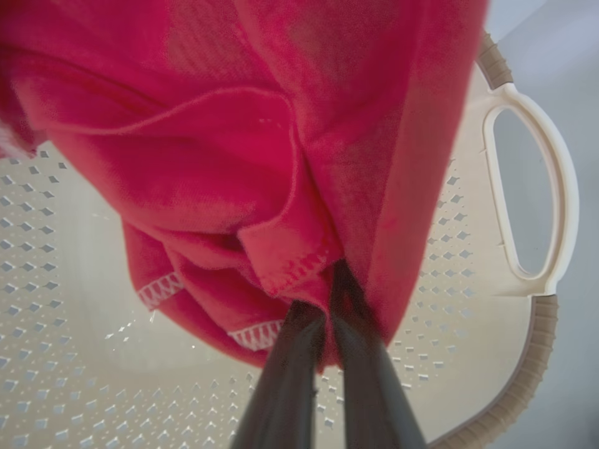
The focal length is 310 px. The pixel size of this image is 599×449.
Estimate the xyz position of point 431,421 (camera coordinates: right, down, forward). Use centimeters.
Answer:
(7.4, 11.2, 16.6)

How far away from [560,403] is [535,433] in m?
0.051

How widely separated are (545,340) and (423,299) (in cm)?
7.9

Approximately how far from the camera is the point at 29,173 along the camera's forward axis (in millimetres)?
209

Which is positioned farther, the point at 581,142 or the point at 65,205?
the point at 581,142

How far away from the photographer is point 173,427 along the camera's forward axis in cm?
23.3

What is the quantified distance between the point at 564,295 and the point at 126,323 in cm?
48.6

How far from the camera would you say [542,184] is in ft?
1.182

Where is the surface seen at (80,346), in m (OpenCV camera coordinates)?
(-0.173, 0.097, 0.260)

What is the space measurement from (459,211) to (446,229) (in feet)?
0.051

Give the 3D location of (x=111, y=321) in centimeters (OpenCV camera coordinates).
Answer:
(-15.6, 8.1, 27.2)

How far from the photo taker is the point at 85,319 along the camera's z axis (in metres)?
0.266

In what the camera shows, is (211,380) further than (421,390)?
Yes

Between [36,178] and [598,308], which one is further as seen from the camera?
[598,308]

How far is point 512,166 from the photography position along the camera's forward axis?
0.357m

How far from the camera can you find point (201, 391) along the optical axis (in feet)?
0.875

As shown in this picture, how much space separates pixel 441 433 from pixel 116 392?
0.792 ft

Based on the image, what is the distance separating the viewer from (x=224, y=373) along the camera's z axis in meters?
0.274

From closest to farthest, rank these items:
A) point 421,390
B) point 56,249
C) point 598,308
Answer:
point 421,390, point 56,249, point 598,308

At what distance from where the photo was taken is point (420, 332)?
0.657 ft

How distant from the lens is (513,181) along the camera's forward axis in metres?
0.354

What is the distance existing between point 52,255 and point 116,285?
5.0cm

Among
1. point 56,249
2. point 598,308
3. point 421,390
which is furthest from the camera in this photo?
point 598,308
